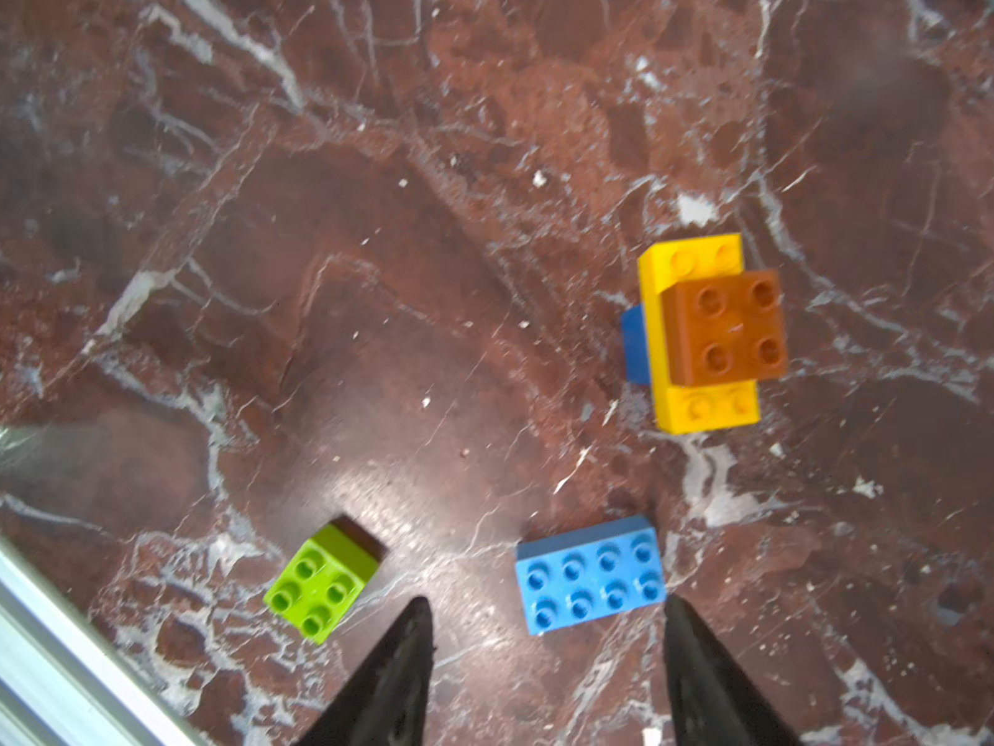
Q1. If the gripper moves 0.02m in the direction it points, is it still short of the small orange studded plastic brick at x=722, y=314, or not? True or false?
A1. True

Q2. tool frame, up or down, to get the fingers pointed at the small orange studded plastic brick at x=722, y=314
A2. Up

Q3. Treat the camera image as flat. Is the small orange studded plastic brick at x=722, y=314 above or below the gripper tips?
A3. Above

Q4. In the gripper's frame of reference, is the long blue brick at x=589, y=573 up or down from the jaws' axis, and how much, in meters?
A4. 0.069m down

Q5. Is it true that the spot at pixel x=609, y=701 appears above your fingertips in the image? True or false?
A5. False

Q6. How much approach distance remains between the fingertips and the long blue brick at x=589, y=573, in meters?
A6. 0.068m

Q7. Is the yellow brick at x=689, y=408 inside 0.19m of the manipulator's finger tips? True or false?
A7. True

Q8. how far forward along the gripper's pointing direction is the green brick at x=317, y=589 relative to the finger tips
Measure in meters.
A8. 0.061m

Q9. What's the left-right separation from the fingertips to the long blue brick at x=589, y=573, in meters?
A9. 0.018m right

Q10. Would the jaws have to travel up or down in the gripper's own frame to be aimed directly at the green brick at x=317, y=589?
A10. Down

